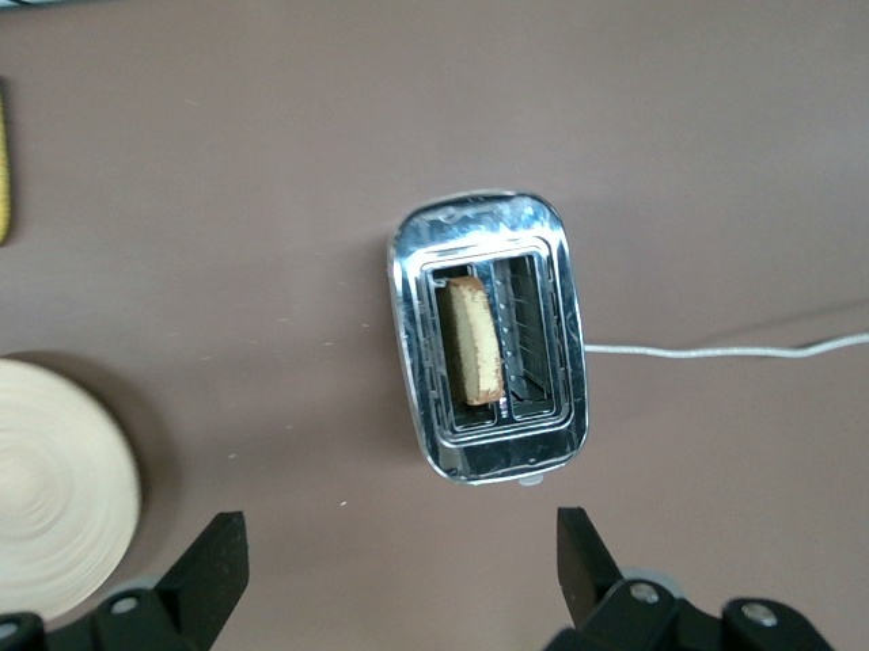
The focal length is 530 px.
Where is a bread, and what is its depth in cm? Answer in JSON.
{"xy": [481, 380], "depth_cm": 40.1}
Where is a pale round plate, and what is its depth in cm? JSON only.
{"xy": [71, 495], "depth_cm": 57.1}
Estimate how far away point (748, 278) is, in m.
0.636
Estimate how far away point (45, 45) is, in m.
0.553
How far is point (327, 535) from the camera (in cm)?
63.3
